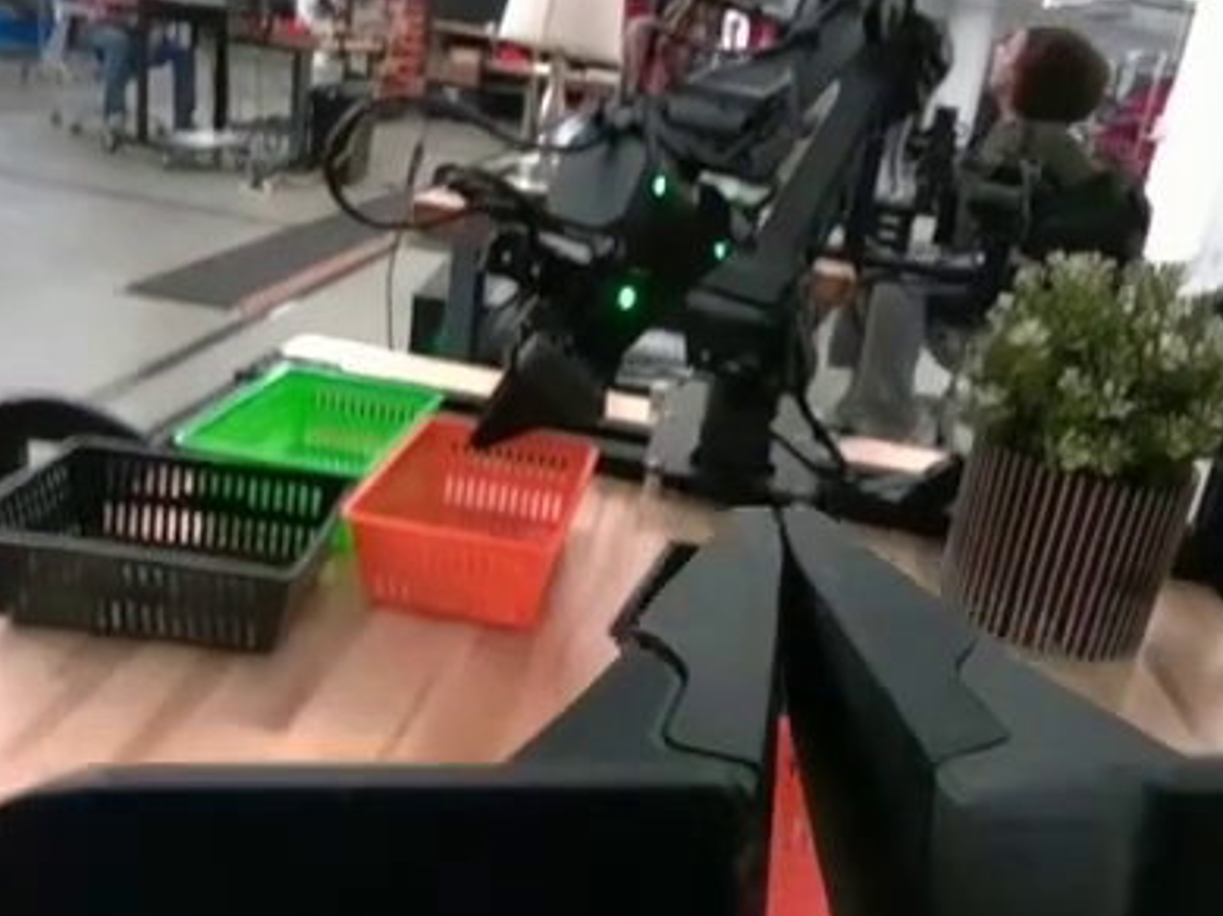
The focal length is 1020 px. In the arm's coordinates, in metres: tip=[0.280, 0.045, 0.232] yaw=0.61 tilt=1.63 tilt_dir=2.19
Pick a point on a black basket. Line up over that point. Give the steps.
Black basket: pixel (158, 556)
Going straight down, the gripper lands: below the image
Error right in the image: about -0.227 m
Error up in the image: about 0.316 m
Image right, in the arm's axes = (cos(yaw), sin(yaw)) = (cos(0.61), sin(0.61)) = (0.820, 0.573)
Image up, in the arm's axes = (-sin(yaw), cos(yaw)) = (-0.573, 0.820)
Move = error right * image right + error up * image up = -0.227 * (0.820, 0.573) + 0.316 * (-0.573, 0.820) = (-0.367, 0.129) m
New position = tip + move = (0.280, 0.045) + (-0.367, 0.129) = (-0.087, 0.174) m
Distance to move = sqrt((-0.367)^2 + 0.129^2) = 0.389 m
Lined up before the move (within 0.02 m)? 0.389 >= 0.02, so no
